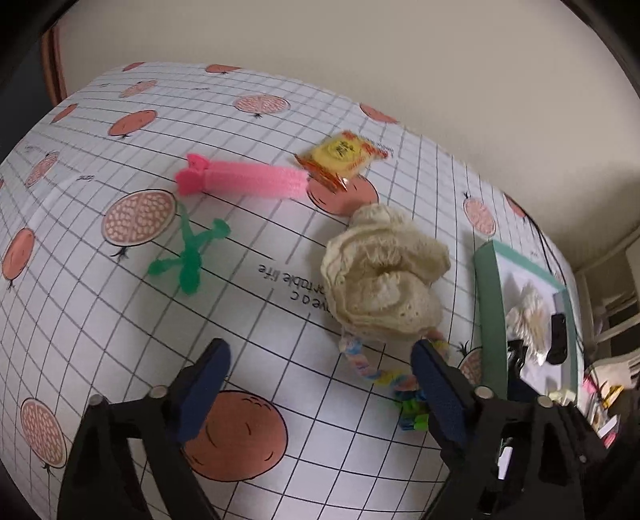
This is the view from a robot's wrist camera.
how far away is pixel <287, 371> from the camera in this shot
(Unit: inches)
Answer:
The depth is 6 inches.
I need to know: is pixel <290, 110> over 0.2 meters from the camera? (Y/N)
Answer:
Y.
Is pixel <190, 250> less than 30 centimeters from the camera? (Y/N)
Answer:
Y.
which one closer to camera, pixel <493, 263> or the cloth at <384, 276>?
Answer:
Pretty sure it's the cloth at <384, 276>.
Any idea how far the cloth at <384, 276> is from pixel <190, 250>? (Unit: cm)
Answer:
Somewhere around 12 centimeters.
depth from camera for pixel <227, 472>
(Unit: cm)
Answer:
Maybe 11 centimeters.
